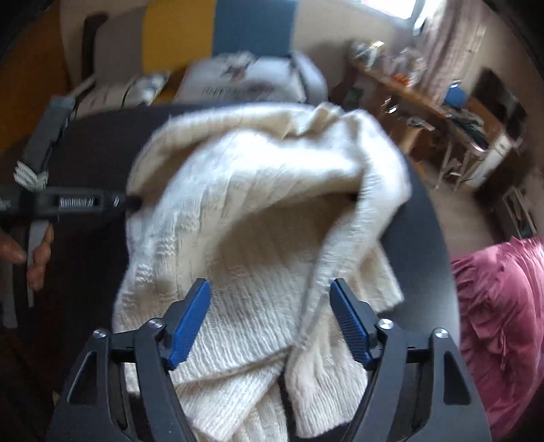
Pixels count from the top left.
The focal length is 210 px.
In this image, the depth of pixel (215, 116) is roughly 9.3in.
From the lens, pixel (321, 86) is about 21.8in away.
The range from the camera to pixel (150, 109) is 13.6in.
The camera sees pixel (124, 108) at a depth of 13.8in.
In camera coordinates, pixel (366, 229) has a depth of 7.1in.
Along the camera's viewing axis, pixel (177, 182) is 7.1in out.
From the viewpoint of this photo, pixel (293, 130) is 11.1in away.
